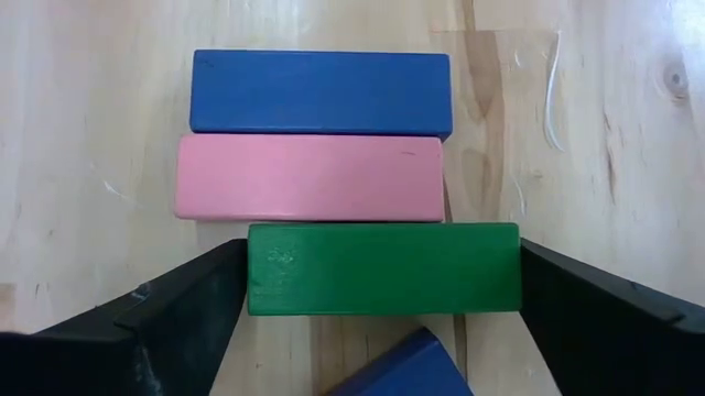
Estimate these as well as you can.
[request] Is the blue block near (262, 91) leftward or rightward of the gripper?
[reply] Left, as far as I can tell.
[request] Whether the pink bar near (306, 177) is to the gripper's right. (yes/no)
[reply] no
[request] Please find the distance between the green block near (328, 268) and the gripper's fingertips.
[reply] That's about 1.0 in.
